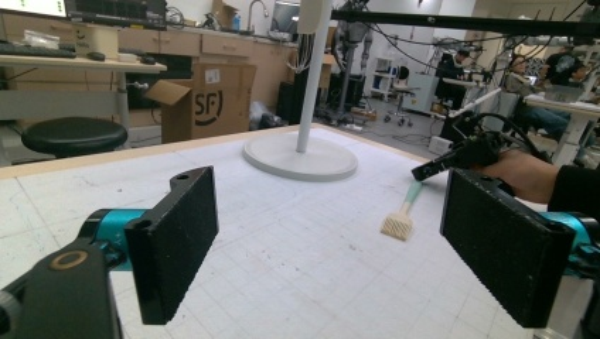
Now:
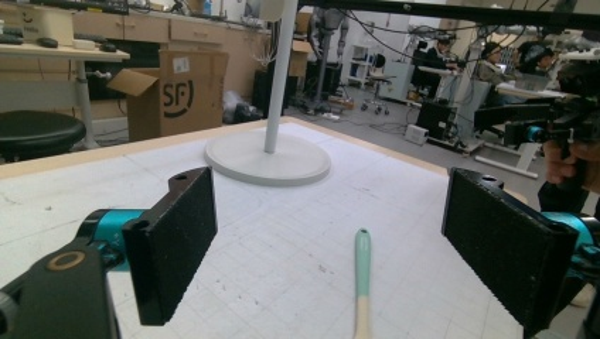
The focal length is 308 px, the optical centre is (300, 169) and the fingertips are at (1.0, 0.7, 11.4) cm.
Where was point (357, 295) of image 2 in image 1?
[384, 269]
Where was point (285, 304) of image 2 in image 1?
[321, 272]
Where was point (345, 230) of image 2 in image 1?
[373, 219]
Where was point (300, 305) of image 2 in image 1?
[335, 273]
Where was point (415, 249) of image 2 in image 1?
[437, 237]
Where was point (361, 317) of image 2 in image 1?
[388, 285]
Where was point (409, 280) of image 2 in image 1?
[431, 261]
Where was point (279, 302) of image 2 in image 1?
[316, 270]
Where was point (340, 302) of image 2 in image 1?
[369, 274]
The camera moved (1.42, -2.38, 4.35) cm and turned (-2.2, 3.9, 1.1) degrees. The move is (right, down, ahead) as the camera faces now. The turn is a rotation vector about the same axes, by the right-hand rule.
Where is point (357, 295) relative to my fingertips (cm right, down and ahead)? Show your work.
In image 1: (384, 269)
Lens distortion: small
Corrected for the turn = (384, 269) rotated by (2.2, -3.9, -1.1) degrees = (363, 253)
Disparity in y = 253 − 295 = -42 px
Pixels from centre = 253 − 169 = 84 px
Depth = (focal length × move down − pixels from centre × move ahead) ÷ disparity = (308 × (-2.38) − 84 × 4.35) ÷ (-42) = (-733.04 − 365.4) ÷ (-42) = -1098.44 ÷ (-42) = 26.2 cm
Right of the camera ≈ 4.9 cm
Down from the camera ≈ 10.9 cm
From the fingertips = (right, down, depth) − fingertips = (4.9, 10.9, 26.2) − (1.0, 0.7, 11.4) = (3.9, 10.2, 14.8) cm
Between the fingers? no
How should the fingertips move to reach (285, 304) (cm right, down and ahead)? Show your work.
In image 1: (321, 272)
Lens distortion: small
Corrected for the turn = (321, 272) rotated by (2.2, -3.9, -1.1) degrees = (302, 259)
Disparity in y = 259 − 304 = -45 px
Pixels from centre = 259 − 169 = 90 px
Depth = (focal length × move down − pixels from centre × move ahead) ÷ disparity = (308 × (-2.38) − 90 × 4.35) ÷ (-45) = (-733.04 − 391.5) ÷ (-45) = -1124.54 ÷ (-45) = 25.0 cm
Right of the camera = (x − centre x) × depth ÷ focal length = (285 − 300) × 25.0 ÷ 308 = -1.2 cm
Down from the camera = (y − centre y) × depth ÷ focal length = (304 − 169) × 25.0 ÷ 308 = 11.0 cm
From the fingertips = (right, down, depth) − fingertips = (-1.2, 11.0, 25.0) − (1.0, 0.7, 11.4) = (-2.2, 10.3, 13.6) cm
Between the fingers? no
